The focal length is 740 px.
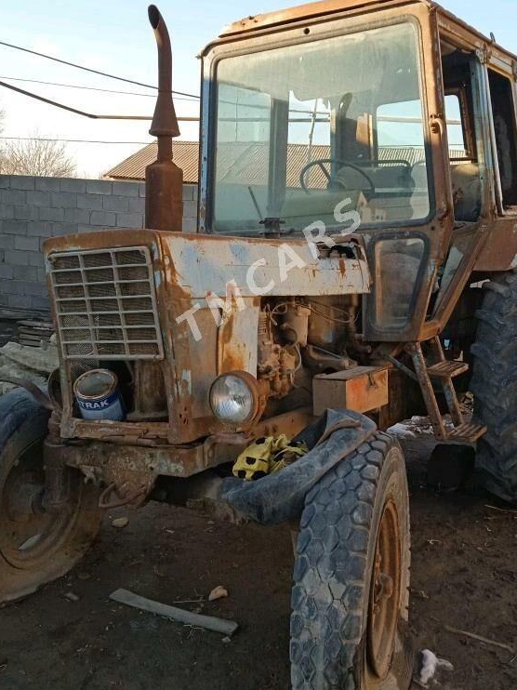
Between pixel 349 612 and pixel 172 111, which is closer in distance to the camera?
pixel 349 612

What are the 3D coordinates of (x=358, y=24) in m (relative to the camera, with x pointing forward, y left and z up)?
(3.48, -0.48, 1.53)

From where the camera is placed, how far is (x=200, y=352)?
2642 mm

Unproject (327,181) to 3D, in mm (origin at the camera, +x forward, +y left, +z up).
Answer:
(3748, -354, 834)

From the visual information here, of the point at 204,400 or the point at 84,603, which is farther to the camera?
the point at 84,603

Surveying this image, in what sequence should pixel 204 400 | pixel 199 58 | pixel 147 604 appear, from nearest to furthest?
1. pixel 204 400
2. pixel 147 604
3. pixel 199 58

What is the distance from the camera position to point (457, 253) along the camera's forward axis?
149 inches

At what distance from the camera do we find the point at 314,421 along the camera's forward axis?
9.72ft

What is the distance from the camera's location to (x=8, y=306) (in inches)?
375

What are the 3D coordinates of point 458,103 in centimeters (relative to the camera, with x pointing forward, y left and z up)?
(432, -119, 143)

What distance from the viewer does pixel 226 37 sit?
12.7ft

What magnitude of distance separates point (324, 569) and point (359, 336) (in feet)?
4.80

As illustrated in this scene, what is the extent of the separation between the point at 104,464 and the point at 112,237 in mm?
858

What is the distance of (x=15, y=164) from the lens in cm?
3847

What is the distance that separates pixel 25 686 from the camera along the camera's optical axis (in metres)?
2.63

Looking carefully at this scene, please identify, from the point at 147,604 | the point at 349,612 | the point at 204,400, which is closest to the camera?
the point at 349,612

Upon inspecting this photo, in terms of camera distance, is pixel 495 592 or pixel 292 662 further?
pixel 495 592

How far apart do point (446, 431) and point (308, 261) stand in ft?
3.96

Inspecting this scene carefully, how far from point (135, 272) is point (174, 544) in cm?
178

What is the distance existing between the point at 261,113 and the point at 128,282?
5.63ft

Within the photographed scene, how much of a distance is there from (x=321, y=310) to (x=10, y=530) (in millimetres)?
1648

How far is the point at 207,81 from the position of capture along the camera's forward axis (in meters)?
3.99

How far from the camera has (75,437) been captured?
2817mm
